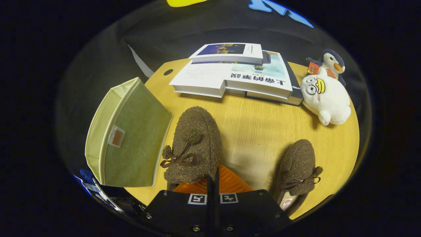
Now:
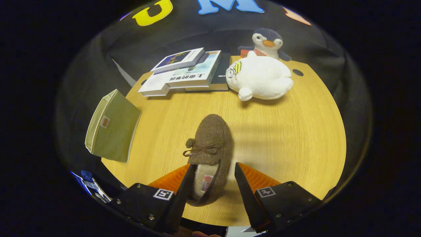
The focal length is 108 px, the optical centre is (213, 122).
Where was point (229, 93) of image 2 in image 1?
[299, 110]
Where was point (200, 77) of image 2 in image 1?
[281, 84]
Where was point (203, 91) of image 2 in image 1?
[271, 101]
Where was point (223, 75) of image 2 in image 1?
[298, 88]
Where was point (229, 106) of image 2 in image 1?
[302, 126]
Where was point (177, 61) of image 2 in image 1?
[234, 52]
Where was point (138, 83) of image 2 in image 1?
[160, 72]
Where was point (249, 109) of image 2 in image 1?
[319, 132]
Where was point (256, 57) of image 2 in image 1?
[331, 79]
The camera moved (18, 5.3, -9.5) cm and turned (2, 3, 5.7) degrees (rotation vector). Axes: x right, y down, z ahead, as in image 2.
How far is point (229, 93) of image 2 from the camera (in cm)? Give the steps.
Same point in image 1: (299, 110)
Lens distortion: too large to triangulate
Estimated depth: about 34.7 cm
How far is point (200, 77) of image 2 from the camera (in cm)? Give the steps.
Same point in image 1: (281, 84)
Lens distortion: too large to triangulate
Estimated depth: about 30.8 cm
